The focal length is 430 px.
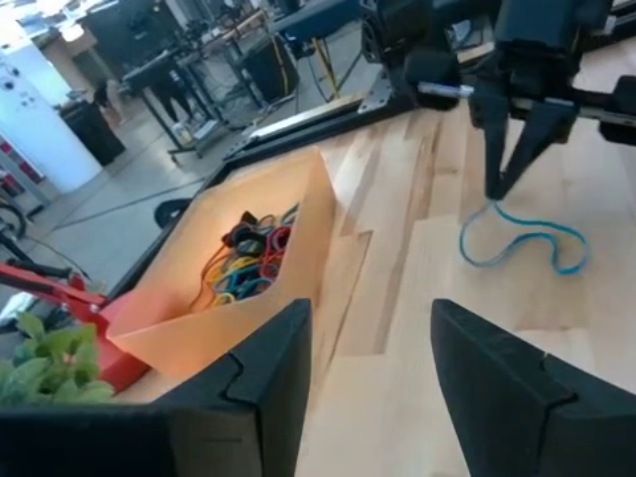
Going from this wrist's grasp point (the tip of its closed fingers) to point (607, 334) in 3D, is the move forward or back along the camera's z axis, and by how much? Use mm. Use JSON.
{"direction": "forward", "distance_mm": 130}

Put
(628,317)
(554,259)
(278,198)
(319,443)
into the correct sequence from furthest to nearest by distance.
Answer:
(278,198)
(554,259)
(319,443)
(628,317)

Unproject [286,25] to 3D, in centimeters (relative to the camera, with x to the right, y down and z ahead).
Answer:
(-7.6, -52.0, 105.3)

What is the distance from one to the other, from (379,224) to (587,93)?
21.3 centimetres

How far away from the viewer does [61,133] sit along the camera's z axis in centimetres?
487.5

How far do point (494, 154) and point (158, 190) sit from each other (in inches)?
167.43

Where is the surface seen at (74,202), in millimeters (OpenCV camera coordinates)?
(-2964, -445, 5318)

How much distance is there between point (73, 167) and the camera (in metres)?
5.009

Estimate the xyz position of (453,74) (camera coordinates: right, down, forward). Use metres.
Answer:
(0.105, -0.126, 0.327)

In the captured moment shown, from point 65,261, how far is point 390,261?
4.164m

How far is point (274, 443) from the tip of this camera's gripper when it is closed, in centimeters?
4.9

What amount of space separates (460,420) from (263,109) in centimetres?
483.1

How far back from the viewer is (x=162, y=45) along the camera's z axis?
408.6 cm

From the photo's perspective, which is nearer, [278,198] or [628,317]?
[628,317]

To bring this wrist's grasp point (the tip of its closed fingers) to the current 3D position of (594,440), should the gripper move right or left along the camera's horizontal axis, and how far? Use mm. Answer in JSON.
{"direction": "right", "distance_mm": 18}

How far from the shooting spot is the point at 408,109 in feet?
2.095

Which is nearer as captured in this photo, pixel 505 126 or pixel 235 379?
pixel 235 379

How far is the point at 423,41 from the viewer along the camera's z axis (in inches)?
23.94

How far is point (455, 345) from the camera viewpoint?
0.088 m

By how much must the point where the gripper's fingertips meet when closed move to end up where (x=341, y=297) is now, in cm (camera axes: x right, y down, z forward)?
(0.7, 3.2, 27.1)

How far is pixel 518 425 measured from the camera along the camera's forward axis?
64 millimetres

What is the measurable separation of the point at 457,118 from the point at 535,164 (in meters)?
0.173

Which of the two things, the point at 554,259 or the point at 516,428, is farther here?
the point at 554,259

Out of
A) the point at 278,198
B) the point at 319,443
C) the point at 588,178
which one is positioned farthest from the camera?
the point at 278,198

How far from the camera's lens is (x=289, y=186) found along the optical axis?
1.831 feet

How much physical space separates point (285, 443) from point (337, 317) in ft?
0.949

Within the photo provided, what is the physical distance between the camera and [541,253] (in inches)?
12.15
